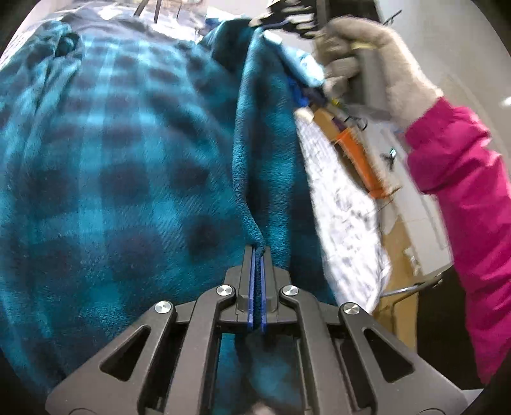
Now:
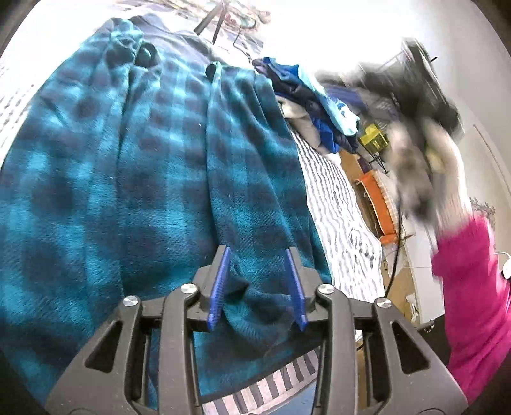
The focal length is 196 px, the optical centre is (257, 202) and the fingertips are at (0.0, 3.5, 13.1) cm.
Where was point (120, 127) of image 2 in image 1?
[29, 125]
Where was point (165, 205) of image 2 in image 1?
[77, 204]
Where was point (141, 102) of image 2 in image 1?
[50, 91]
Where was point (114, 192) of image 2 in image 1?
[13, 204]
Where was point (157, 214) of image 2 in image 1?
[69, 217]
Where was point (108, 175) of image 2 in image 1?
[7, 185]
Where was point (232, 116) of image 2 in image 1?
[158, 81]
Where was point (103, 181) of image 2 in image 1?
[4, 193]
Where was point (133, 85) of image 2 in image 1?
[49, 77]
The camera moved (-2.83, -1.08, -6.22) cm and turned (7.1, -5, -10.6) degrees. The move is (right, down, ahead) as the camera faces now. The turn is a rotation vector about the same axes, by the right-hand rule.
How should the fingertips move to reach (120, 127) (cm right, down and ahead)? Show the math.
In image 1: (29, 125)
Lens distortion: too large to triangulate
Depth by eye ≈ 14.3 cm
Right of the camera ≈ -13.2 cm
Down from the camera ≈ -7.3 cm
Offset = (right, down, depth) - fingertips = (-13.2, -7.3, 14.3) - (0.0, 3.5, 13.1) = (-13.2, -10.8, 1.2) cm
Between the fingers? no
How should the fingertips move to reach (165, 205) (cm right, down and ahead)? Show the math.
In image 1: (77, 204)
Lens distortion: too large to triangulate
Depth by eye ≈ 16.0 cm
Right of the camera ≈ -8.2 cm
Down from the camera ≈ 0.2 cm
Offset = (right, down, depth) - fingertips = (-8.2, 0.2, 16.0) - (0.0, 3.5, 13.1) = (-8.2, -3.3, 2.9) cm
Between the fingers? no
